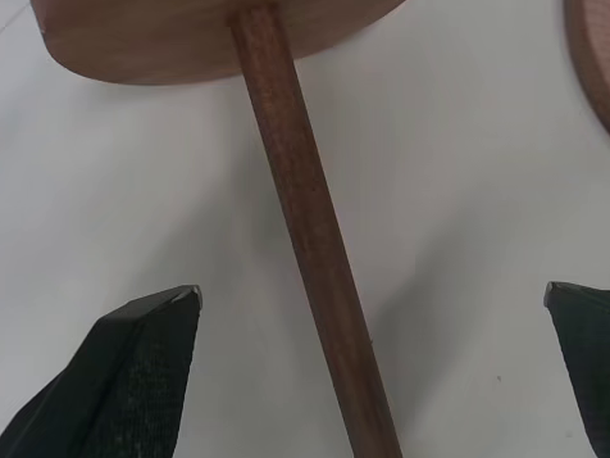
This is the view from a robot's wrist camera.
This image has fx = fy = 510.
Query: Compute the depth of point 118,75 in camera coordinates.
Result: 5.0in, roughly.
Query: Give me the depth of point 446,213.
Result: About 6.1in from the camera.
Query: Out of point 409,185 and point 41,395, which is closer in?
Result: It looks like point 41,395 is nearer.
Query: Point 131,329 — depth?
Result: Somewhere near 2.9in.
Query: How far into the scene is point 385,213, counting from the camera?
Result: 6.2in or so.
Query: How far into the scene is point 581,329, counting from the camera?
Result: The depth is 3.3in.
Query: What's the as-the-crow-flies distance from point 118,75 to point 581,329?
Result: Around 4.6in, point to point.
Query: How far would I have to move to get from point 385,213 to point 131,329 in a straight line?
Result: 3.9in
